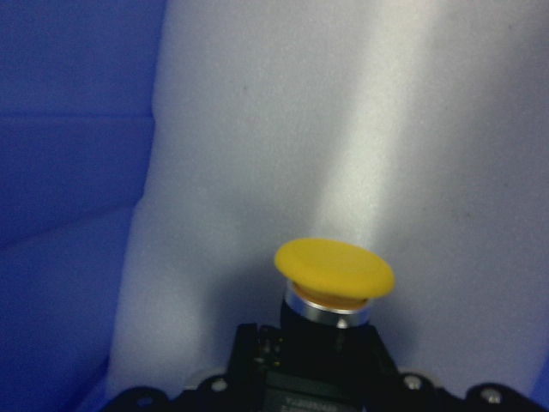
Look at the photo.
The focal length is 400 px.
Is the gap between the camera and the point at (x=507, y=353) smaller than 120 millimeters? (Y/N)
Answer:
N
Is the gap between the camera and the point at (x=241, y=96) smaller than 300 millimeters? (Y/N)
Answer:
Y
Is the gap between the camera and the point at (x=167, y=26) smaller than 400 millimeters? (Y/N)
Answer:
Y
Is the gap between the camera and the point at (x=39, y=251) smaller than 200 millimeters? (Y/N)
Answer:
Y
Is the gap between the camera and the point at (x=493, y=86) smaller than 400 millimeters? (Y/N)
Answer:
Y
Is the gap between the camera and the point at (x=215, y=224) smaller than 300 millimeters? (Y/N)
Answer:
Y
